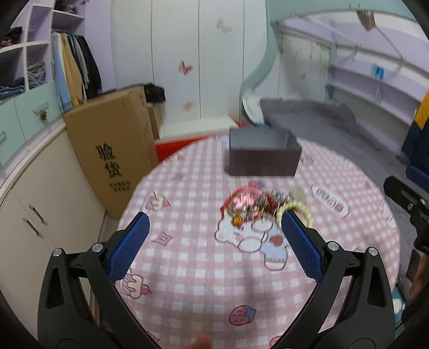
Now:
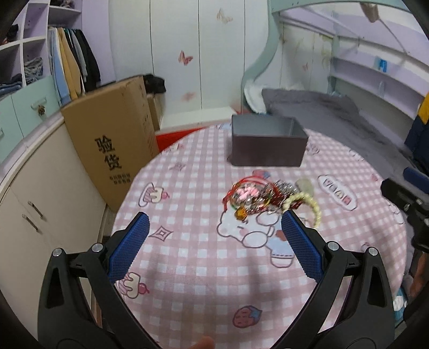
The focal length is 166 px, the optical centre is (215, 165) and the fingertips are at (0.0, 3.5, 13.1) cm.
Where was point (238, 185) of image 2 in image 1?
[234, 195]
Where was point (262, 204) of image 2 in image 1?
[257, 212]
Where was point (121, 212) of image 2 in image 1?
[124, 219]
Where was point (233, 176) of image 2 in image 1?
[230, 186]
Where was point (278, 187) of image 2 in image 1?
[272, 196]
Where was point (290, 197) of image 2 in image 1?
[284, 206]
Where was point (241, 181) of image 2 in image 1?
[237, 191]
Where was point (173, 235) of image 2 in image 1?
[174, 241]
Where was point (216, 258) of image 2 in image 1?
[213, 261]
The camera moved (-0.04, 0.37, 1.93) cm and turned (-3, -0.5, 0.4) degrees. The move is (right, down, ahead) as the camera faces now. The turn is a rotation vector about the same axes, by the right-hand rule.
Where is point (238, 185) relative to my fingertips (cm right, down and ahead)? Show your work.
Match in image 1: (234, 195)
Lens distortion: small
Corrected for the turn = (234, 195) rotated by (3, 0.5, -0.4) degrees = (235, 186)
Shift in x = 235 - 238 = -3 px, too small to triangulate
Depth ~ 25.1 cm
Right of the camera = (x - centre x) * depth / focal length = (238 - 215) * 25.1 / 166 = 3.5 cm
Down from the camera = (y - centre y) * depth / focal length = (185 - 165) * 25.1 / 166 = 3.0 cm
Offset = (right, down, depth) - fingertips = (3.5, 3.0, 25.1) - (0.0, 3.5, 13.1) = (3.5, -0.5, 12.0) cm
Between the fingers? no
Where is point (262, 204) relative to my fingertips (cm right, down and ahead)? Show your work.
Match in image 1: (257, 212)
Lens distortion: small
Corrected for the turn = (257, 212) rotated by (3, 0.5, -0.4) degrees = (258, 203)
Shift in x = 258 - 262 = -4 px, too small to triangulate
Depth ~ 22.8 cm
Right of the camera ~ 6.8 cm
Down from the camera ~ 5.6 cm
Offset = (right, down, depth) - fingertips = (6.8, 5.6, 22.8) - (0.0, 3.5, 13.1) = (6.8, 2.1, 9.7) cm
Between the fingers? no
